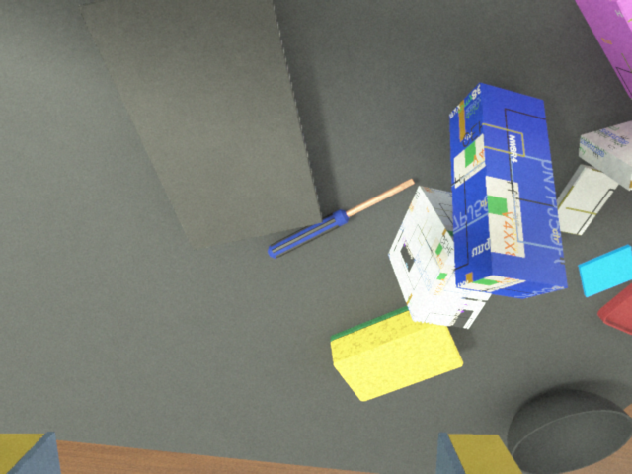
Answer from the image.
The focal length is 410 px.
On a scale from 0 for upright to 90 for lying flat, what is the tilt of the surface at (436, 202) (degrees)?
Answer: 0
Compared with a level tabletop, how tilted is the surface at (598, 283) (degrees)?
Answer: 0
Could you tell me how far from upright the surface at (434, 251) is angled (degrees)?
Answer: 0
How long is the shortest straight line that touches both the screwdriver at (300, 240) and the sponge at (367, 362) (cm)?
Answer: 12.0
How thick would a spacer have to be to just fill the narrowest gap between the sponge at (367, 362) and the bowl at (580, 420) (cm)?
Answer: 14.3
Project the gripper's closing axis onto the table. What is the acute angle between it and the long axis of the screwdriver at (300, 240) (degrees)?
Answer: 29
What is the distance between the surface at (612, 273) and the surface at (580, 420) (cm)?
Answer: 25.6
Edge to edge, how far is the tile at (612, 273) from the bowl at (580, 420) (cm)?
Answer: 13.4
